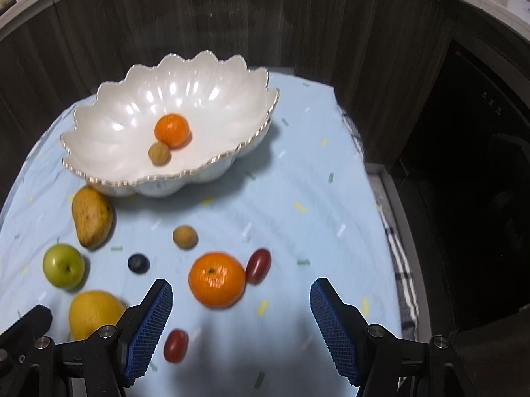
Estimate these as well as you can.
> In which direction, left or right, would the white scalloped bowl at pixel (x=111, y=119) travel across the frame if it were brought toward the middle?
Right.
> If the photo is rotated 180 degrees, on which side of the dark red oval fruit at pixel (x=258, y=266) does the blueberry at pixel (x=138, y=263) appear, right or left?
Right.
